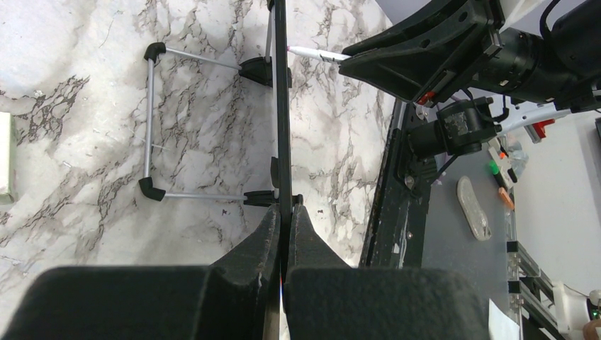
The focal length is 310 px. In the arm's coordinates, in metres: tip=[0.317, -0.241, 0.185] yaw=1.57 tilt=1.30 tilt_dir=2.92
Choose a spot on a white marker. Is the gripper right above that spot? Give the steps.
White marker: at (324, 56)
Spot straight below the gripper: (175, 247)
Error right in the image ≈ 0.080 m
Error up in the image ≈ 0.174 m
Image right, in the arm's axes = (cos(yaw), sin(yaw)) = (cos(1.57), sin(1.57)) = (0.001, 1.000)
Image up, in the arm's axes = (-sin(yaw), cos(yaw)) = (-1.000, 0.001)
Move = error right × image right + error up × image up = 0.080 × (0.001, 1.000) + 0.174 × (-1.000, 0.001) = (-0.174, 0.080) m
Target = tip + move = (0.317, -0.241) + (-0.174, 0.080) = (0.143, -0.161) m
Length of the move = √((-0.174)² + 0.080²) = 0.192 m
Lined up (within 0.02 m)? 0.192 ≥ 0.02, so no
